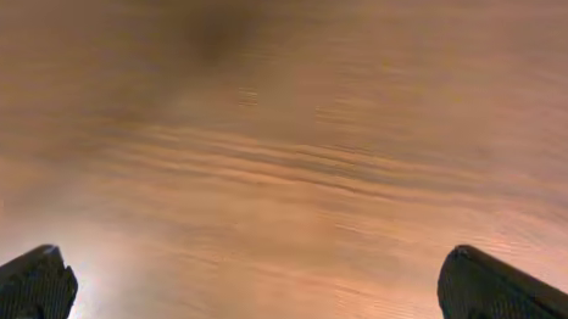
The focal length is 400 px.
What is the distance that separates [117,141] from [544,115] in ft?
1.103

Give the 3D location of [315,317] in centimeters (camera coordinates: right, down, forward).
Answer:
(2.3, 11.9, 29.6)

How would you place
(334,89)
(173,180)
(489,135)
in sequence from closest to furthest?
1. (489,135)
2. (334,89)
3. (173,180)

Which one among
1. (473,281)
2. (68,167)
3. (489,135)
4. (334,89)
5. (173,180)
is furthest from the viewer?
(68,167)

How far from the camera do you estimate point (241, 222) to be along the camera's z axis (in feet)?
1.043

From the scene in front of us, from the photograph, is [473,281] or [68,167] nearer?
[473,281]

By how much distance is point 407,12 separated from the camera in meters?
0.307

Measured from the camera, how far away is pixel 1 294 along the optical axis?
6.9 cm

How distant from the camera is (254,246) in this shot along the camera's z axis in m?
0.313

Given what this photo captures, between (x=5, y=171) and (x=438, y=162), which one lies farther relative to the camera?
(x=5, y=171)

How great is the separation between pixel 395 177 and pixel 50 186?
0.316 metres

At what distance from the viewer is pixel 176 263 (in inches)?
12.86

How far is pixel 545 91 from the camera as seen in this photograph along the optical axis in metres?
0.280

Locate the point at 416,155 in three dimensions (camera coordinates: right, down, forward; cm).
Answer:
(9.5, -0.3, 29.4)

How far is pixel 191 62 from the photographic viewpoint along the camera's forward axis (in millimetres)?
345

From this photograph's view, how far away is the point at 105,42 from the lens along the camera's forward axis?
1.213 feet

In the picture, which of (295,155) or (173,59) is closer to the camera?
(295,155)

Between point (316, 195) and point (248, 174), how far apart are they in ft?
0.190

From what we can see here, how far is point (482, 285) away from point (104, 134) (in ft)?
1.142

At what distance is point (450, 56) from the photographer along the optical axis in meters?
0.296

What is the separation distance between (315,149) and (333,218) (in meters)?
0.055

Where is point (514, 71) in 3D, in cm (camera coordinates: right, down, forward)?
(15.9, -6.1, 28.5)

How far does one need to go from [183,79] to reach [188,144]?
0.058m
